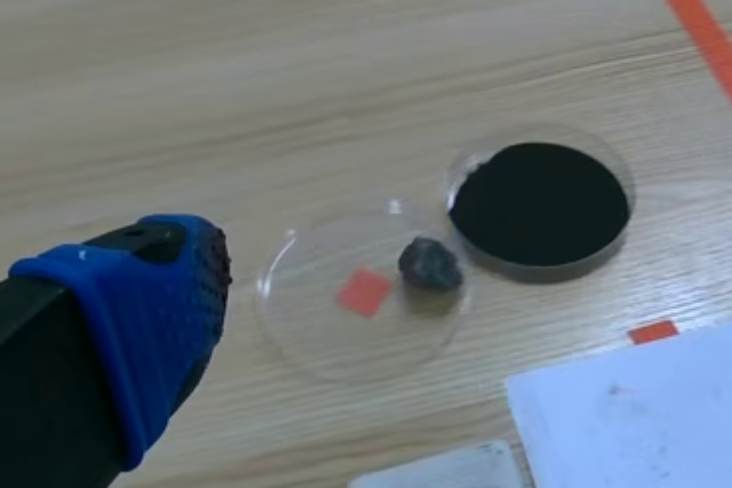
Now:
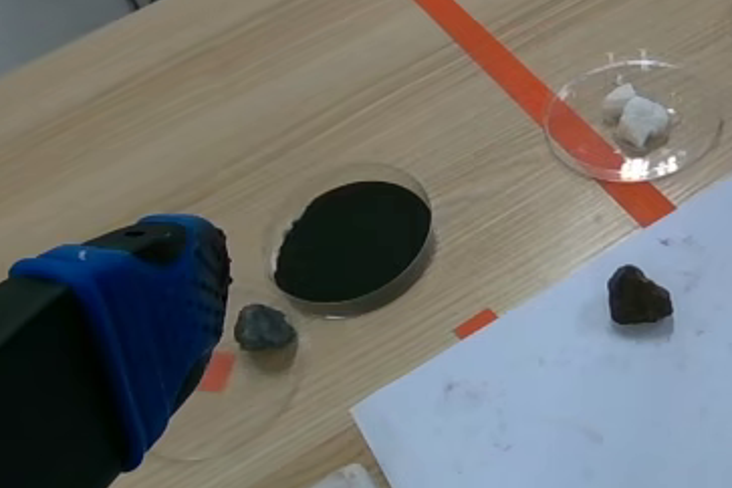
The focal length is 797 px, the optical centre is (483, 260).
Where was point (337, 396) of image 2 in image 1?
[493, 361]
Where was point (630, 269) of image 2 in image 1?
out of view
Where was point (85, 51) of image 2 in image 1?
out of view
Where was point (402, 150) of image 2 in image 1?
[608, 125]
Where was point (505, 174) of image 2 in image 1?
[714, 184]
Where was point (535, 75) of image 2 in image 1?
out of view
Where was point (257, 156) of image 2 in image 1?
[453, 83]
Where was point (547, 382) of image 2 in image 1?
[721, 419]
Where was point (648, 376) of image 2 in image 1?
out of view
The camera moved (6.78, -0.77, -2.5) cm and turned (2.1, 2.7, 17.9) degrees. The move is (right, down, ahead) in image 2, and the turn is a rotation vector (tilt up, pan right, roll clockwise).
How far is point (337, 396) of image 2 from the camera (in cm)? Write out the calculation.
Match in image 1: (493, 361)
Lens distortion: small
Corrected for the turn = (493, 361) rotated by (-2.1, -2.7, -17.9) degrees = (491, 388)
Shift in x = 491 − 337 = 154 px
Pixels from centre = 491 − 483 = 8 px
Depth = (focal length × move right − pixels from centre × move ahead) ÷ shift = (797 × 6.78 − 8 × (-2.5)) ÷ 154 = (5403.66 − (-20)) ÷ 154 = 5423.66 ÷ 154 = 35.2 cm
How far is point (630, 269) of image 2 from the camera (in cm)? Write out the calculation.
Match in image 1: out of view, so can't triangulate
Estimated depth ≈ 34.4 cm
